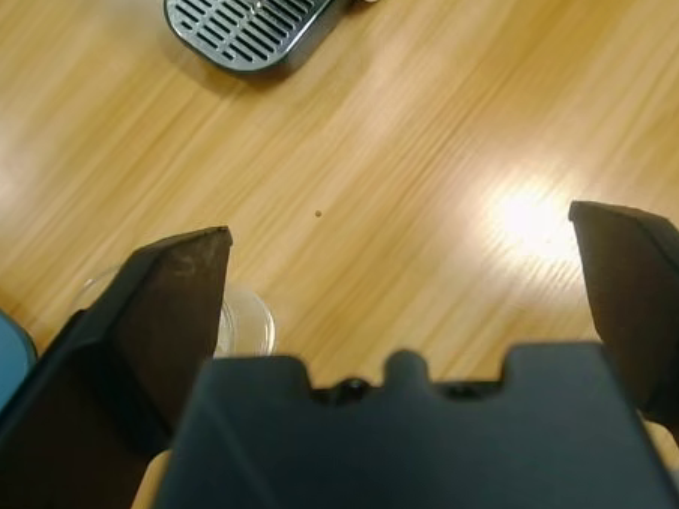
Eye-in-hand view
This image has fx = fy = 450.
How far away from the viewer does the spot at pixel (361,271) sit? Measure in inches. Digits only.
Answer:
10.8
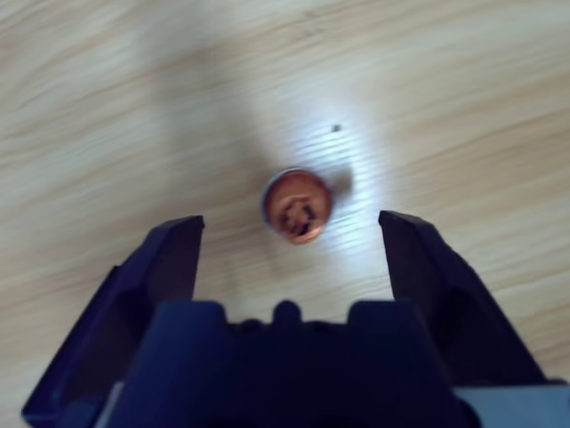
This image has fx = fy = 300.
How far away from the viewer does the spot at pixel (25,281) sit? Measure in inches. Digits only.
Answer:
6.4
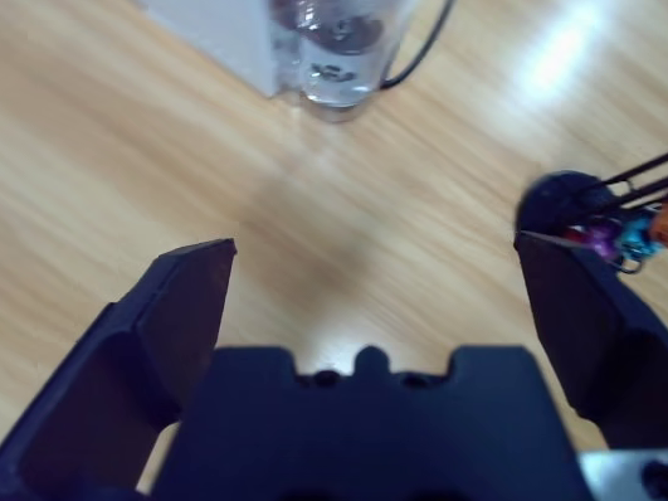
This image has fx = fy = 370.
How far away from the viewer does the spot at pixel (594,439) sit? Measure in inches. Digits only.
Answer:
11.3
